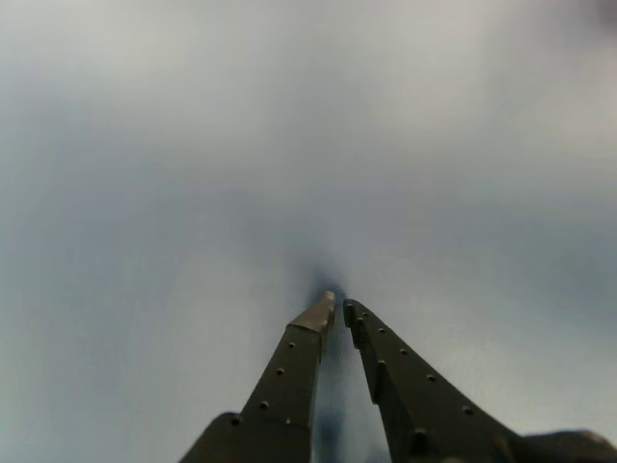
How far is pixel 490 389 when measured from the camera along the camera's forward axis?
0.424ft

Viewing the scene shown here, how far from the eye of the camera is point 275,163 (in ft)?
0.477

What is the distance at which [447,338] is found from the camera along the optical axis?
0.133 m

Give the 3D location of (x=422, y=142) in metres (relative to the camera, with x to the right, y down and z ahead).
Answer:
(0.074, -0.054, 0.145)

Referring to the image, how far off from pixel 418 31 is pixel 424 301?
6.76 inches

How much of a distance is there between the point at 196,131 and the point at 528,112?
0.682ft

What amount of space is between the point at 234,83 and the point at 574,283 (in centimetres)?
23.6

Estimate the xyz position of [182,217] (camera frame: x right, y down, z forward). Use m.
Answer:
(-0.072, -0.008, 0.143)

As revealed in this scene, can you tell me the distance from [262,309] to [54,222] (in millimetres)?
141

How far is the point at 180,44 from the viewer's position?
0.515 ft

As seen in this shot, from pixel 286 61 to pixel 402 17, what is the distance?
0.270ft

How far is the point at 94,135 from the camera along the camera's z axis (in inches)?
5.95

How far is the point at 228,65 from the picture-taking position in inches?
6.07

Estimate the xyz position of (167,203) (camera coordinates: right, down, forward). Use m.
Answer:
(-0.082, -0.017, 0.144)

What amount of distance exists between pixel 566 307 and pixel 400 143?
5.23 inches

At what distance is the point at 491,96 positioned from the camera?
0.147 m

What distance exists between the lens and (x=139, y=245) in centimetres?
14.2

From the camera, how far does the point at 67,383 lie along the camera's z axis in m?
0.137
